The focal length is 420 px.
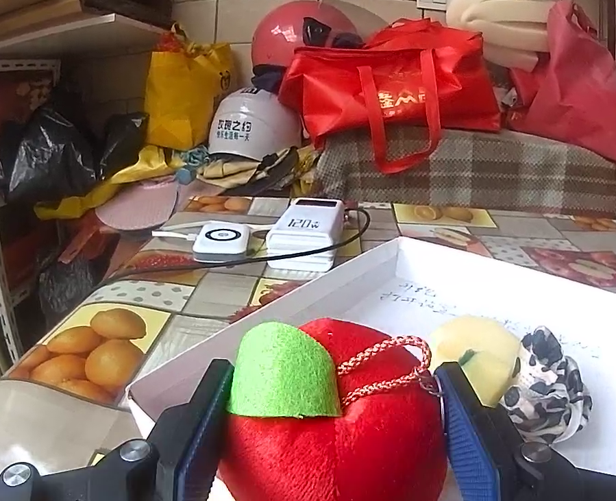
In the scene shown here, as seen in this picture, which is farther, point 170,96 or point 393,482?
point 170,96

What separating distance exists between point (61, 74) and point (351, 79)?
0.806 meters

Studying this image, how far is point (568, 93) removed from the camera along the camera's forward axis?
0.672 metres

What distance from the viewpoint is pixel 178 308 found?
34.6 centimetres

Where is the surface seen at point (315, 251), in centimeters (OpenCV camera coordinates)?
(0.7, 0.1, 40.7)

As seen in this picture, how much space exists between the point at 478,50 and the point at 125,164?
778 mm

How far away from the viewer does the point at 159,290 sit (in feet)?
1.224

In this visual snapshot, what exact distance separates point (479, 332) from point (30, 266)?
1066mm

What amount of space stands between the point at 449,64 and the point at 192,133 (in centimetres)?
55.3

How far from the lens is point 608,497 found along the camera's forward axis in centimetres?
5.5

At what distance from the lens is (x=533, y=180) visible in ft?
2.417

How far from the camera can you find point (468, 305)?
0.356 meters

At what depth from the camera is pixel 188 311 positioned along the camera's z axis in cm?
34.2

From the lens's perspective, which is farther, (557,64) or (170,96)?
(170,96)

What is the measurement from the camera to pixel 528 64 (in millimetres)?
786

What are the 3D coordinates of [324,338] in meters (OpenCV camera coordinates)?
(0.004, 0.024, 0.112)

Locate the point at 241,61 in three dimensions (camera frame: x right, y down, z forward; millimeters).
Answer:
(-183, -510, 1049)

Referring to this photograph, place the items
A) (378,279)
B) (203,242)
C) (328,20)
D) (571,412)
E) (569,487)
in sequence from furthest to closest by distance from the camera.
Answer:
(328,20) > (203,242) > (378,279) > (571,412) > (569,487)

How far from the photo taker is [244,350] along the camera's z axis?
10.8 cm

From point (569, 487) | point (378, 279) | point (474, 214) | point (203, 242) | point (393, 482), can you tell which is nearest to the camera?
point (569, 487)

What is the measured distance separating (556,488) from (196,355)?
200 mm

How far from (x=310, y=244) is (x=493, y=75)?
73.1 cm

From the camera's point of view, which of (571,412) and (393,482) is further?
(571,412)
